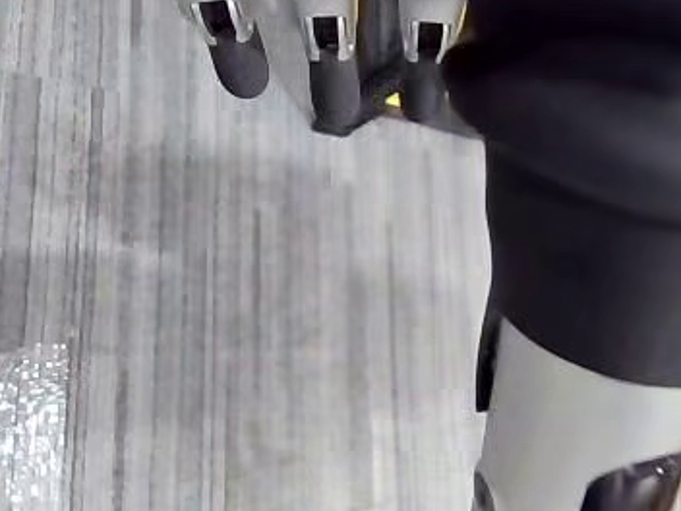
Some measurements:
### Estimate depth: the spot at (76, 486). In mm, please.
roughly 606 millimeters

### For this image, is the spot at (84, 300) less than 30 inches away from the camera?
yes

